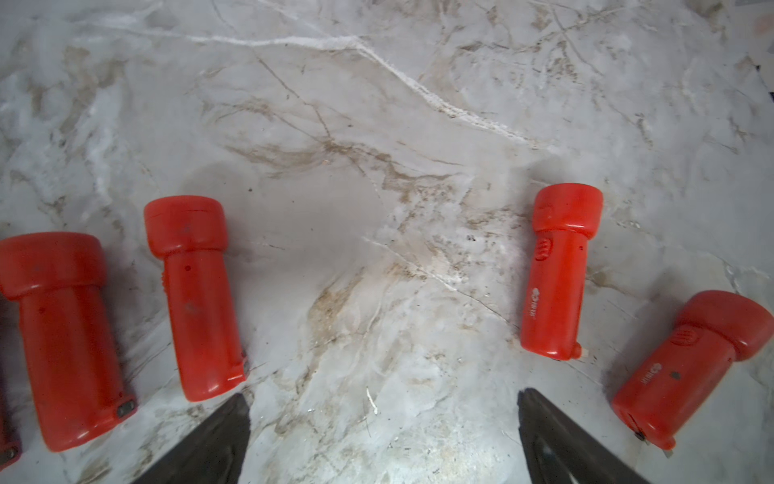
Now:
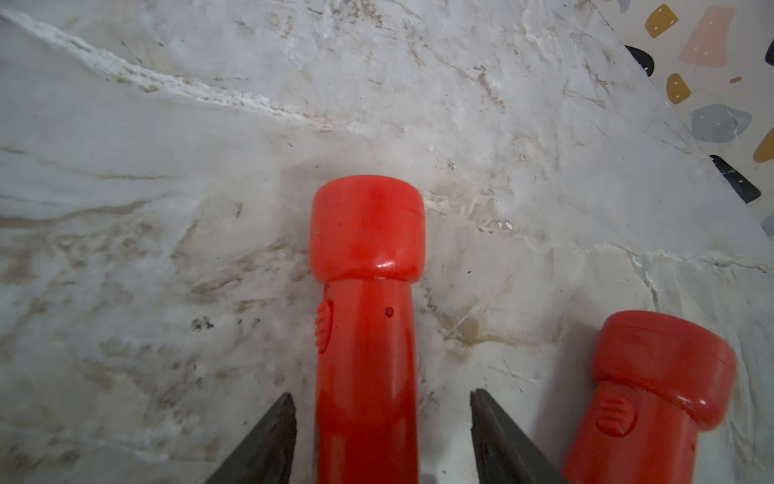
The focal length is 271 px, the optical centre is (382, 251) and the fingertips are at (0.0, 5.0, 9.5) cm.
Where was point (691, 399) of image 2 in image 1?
[738, 339]
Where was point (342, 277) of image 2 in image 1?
[558, 228]
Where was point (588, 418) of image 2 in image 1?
[666, 340]
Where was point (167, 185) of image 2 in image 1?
[458, 168]
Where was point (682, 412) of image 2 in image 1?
[730, 344]
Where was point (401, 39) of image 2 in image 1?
[588, 91]
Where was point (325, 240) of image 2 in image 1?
[552, 210]
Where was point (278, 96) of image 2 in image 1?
[511, 125]
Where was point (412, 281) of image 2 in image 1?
[589, 239]
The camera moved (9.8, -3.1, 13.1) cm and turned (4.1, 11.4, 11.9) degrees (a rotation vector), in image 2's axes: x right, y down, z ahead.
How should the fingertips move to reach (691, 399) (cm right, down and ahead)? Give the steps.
Same point in image 1: (738, 339)
Lens distortion: small
With the camera's turn undone = (738, 339) rotated by (-4.1, -11.4, -11.9) degrees = (633, 284)
Disparity in y = 284 - 399 = -115 px
Pixels from centre = 284 - 251 = 33 px
Depth = (focal length * move down - pixels from centre * move ahead) / disparity = (271 * (-3.1) - 33 * 13.1) / (-115) = (-840.1 - 432.3) / (-115) = -1272.4 / (-115) = 11.1 cm
Right of the camera: about 12.7 cm
Down from the camera: about 5.7 cm
Offset = (right, down, depth) - fingertips = (12.7, 5.7, 11.1) - (0.0, 5.0, 9.5) = (12.7, 0.7, 1.6) cm
Between the fingers? no
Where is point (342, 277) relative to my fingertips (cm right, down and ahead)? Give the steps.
Same point in image 1: (558, 228)
Lens distortion: small
With the camera's turn undone = (558, 228) rotated by (-4.1, -11.4, -11.9) degrees = (483, 222)
Disparity in x = 483 - 342 = 141 px
Pixels from centre = 483 - 382 = 101 px
Depth = (focal length * move right - pixels from centre * move ahead) / disparity = (271 * 9.8 - 101 * 13.1) / 141 = (2655.8 - 1323.1) / 141 = 1332.7 / 141 = 9.5 cm
Right of the camera = (x - centre x) * depth / focal length = (342 - 382) * 9.5 / 271 = -1.4 cm
Down from the camera = (y - centre y) * depth / focal length = (277 - 251) * 9.5 / 271 = 0.9 cm
Offset = (right, down, depth) - fingertips = (-1.4, 0.9, 9.5) - (0.0, 5.0, 9.5) = (-1.4, -4.1, 0.0) cm
Between the fingers? no
